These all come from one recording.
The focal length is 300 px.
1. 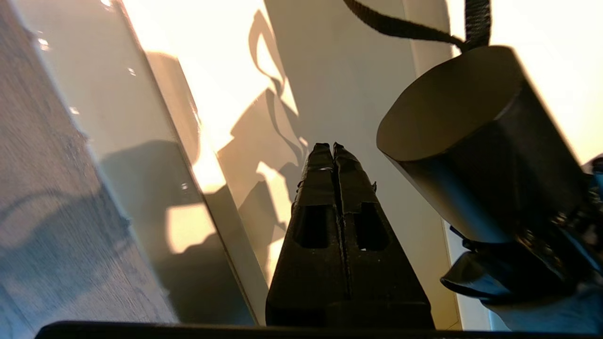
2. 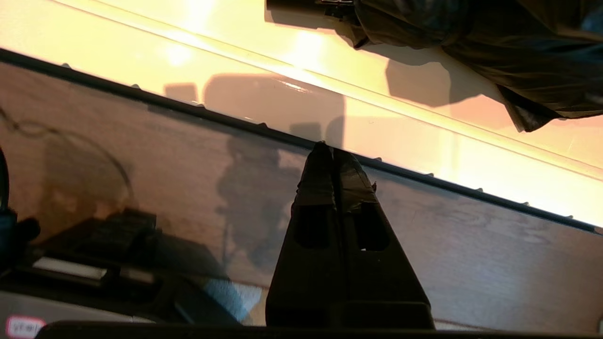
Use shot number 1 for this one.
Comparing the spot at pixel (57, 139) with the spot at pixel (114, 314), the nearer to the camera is the spot at pixel (57, 139).
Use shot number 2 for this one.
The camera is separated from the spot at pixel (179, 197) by 51.8 cm.
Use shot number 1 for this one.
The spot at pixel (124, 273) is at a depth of 46.2 cm.
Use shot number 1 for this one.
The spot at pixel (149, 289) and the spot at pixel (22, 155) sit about 25.8 cm from each other.
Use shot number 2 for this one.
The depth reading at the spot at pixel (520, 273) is 61.4 cm.
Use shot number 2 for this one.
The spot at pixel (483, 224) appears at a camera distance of 58.6 cm.
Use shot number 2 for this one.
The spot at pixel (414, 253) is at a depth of 58.2 cm.
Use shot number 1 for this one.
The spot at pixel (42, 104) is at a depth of 38.8 cm.
